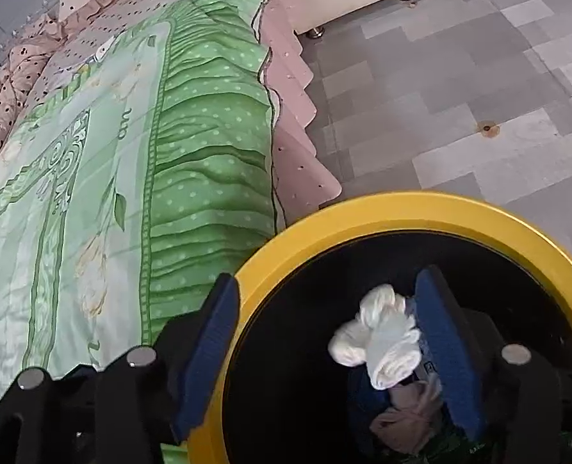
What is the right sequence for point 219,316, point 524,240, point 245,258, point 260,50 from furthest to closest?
point 260,50 → point 245,258 → point 524,240 → point 219,316

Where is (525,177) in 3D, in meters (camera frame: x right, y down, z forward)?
(0.502, -0.103, 0.713)

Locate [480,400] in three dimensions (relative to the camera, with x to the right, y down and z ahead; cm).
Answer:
(4.0, 3.8, 7.2)

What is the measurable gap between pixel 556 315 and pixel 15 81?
1.996 m

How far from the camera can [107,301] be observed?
0.392 m

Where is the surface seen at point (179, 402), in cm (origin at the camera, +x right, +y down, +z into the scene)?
(-2.5, 3.9, 8.2)

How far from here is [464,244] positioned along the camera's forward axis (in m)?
0.226

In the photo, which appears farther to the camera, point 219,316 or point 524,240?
point 524,240

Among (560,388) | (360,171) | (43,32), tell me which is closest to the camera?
(560,388)

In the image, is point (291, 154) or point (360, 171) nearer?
point (291, 154)

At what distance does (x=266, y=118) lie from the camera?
489 millimetres

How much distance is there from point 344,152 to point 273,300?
29.82 inches

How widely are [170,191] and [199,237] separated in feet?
0.240

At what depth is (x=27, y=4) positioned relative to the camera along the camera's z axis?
1.617 metres

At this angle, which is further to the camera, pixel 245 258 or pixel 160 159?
pixel 160 159

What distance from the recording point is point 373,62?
1.072 metres

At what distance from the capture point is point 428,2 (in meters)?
1.069

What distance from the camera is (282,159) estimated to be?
61.2cm

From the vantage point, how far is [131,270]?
0.388 meters

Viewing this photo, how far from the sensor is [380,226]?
0.251 meters

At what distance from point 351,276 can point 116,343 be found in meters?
0.240

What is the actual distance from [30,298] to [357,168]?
0.767m

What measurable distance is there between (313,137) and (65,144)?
0.642 m
